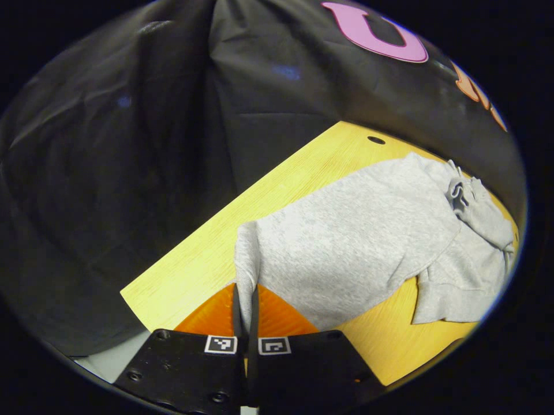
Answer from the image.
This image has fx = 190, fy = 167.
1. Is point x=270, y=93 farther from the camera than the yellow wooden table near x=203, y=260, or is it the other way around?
point x=270, y=93
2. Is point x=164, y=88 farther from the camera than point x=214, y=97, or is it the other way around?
point x=214, y=97
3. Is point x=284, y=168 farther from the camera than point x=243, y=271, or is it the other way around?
point x=284, y=168
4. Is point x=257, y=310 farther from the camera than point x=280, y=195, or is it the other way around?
point x=280, y=195
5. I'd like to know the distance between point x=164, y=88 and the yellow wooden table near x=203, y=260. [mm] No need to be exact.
approximately 463 mm
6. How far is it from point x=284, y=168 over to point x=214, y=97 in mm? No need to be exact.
approximately 456 mm
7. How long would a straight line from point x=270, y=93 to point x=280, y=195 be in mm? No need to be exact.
approximately 475 mm
